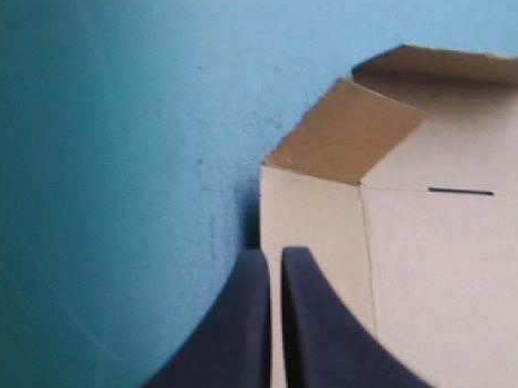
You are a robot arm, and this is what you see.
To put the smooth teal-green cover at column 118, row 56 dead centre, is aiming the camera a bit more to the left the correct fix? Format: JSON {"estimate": "yes"}
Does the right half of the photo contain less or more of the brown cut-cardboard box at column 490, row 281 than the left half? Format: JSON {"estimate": "more"}
